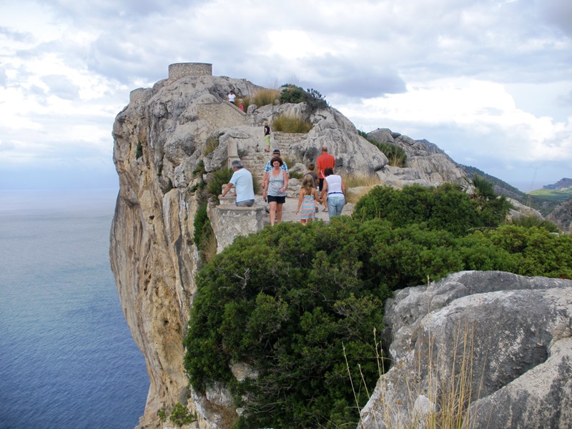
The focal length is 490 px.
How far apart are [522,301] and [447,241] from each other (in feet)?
8.81

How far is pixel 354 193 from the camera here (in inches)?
515

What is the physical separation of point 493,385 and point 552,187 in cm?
5247

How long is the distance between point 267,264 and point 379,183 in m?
8.80

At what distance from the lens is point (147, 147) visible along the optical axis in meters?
21.8

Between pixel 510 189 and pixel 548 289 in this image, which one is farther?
pixel 510 189

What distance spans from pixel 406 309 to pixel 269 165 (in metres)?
5.18

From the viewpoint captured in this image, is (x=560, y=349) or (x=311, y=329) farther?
(x=311, y=329)

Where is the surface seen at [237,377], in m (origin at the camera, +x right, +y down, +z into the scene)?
(-0.61, 2.04, 6.17)

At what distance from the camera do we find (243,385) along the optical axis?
19.4 ft

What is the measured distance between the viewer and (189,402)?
33.6ft

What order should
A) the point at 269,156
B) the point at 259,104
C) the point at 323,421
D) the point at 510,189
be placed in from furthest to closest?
the point at 510,189 > the point at 259,104 > the point at 269,156 > the point at 323,421

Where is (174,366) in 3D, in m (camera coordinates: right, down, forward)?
(-4.25, 5.81, 18.78)

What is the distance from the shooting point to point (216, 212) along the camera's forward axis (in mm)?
10914

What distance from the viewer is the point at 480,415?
3.32 m

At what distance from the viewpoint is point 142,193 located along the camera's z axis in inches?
883

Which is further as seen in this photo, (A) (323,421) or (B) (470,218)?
(B) (470,218)

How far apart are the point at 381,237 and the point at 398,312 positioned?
1.23 m

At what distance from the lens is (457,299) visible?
468 cm

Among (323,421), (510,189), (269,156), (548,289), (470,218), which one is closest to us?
(548,289)

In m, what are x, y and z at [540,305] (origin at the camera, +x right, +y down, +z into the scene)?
(2.03, 0.73, 3.93)

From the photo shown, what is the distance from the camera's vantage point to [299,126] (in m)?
19.4

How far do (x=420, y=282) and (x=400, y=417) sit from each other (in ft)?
8.46
